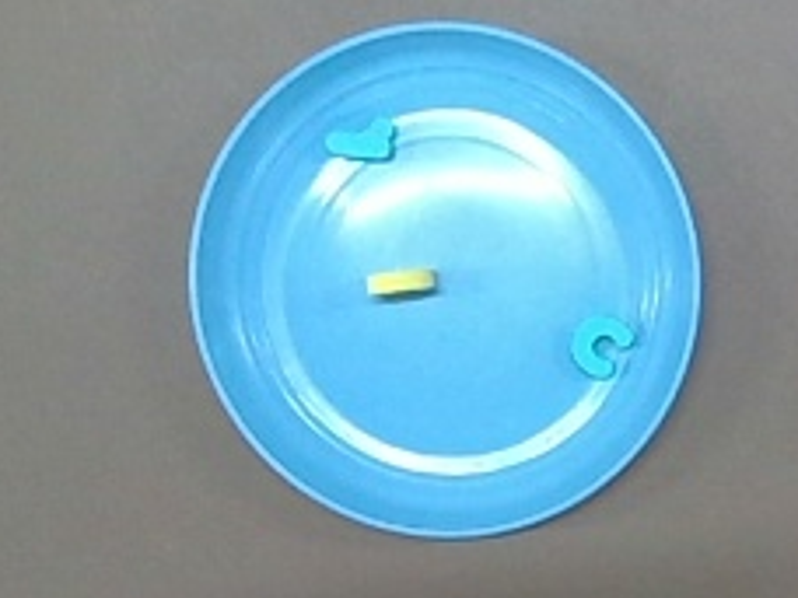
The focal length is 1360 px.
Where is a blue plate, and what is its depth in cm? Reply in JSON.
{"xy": [446, 250], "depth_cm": 53.9}
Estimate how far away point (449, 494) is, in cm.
54.6
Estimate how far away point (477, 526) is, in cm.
54.2
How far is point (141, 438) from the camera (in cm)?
55.2
